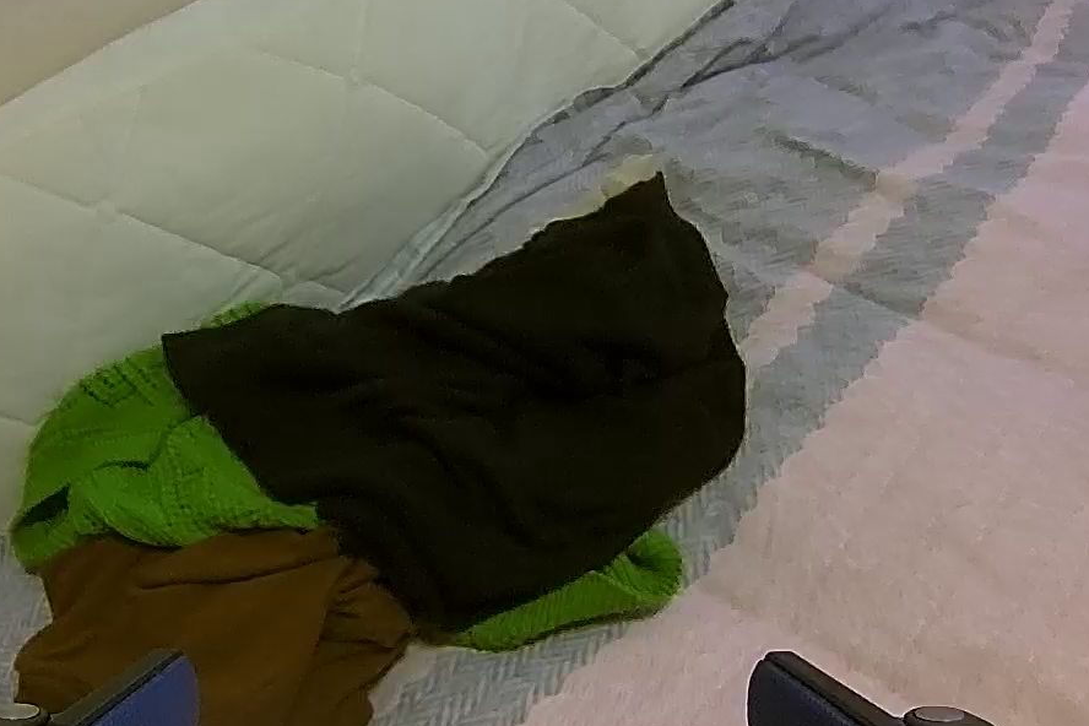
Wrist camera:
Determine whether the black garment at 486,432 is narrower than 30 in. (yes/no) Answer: Yes
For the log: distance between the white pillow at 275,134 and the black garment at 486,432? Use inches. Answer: Best guess: 11.6 in.
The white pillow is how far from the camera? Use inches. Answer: Its depth is about 26.2 in.
